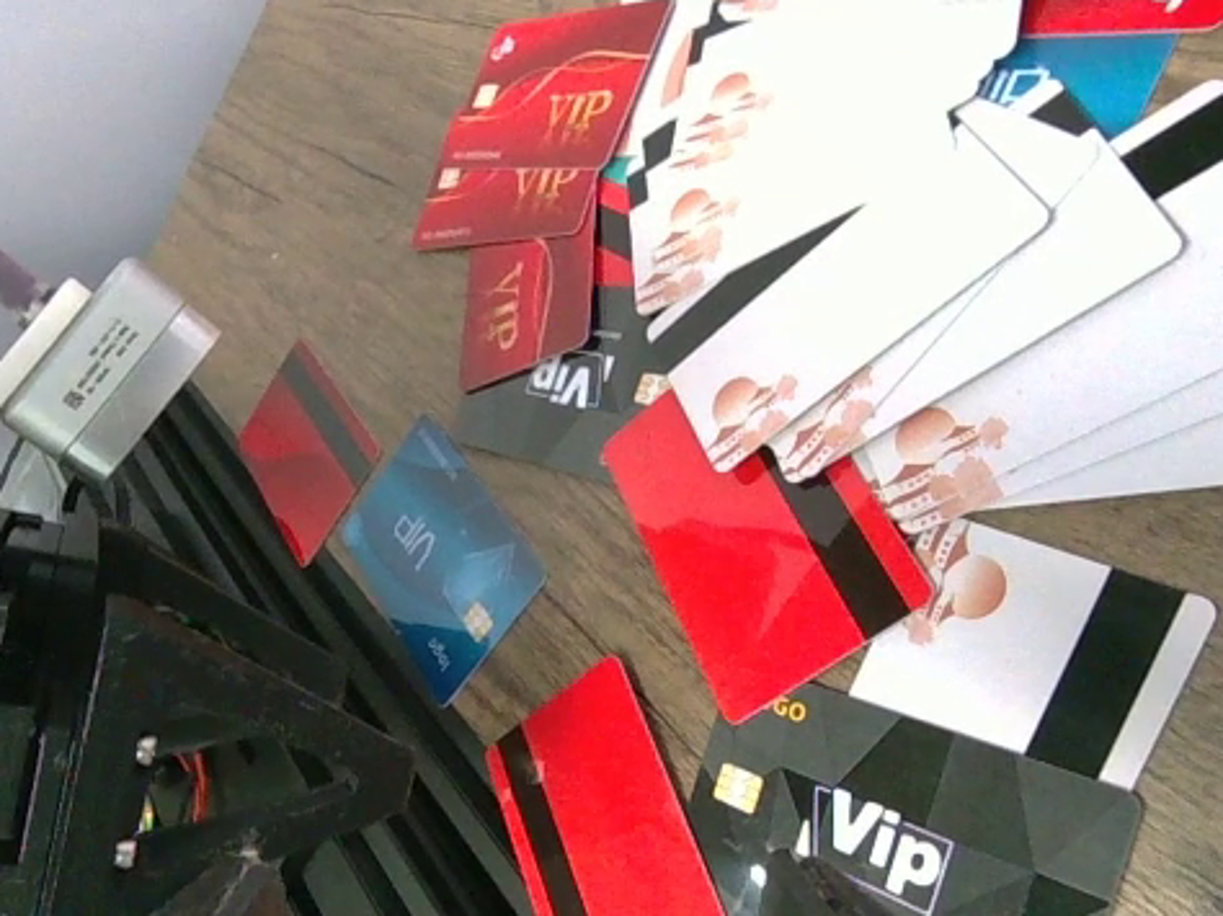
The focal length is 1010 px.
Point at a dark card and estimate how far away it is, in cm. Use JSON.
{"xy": [994, 850], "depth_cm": 18.5}
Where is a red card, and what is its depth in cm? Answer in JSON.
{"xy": [628, 909], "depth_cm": 23.8}
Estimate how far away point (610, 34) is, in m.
0.309
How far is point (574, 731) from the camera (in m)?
0.260
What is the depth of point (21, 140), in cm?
53.0
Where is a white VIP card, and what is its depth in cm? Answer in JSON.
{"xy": [1053, 656], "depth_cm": 18.5}
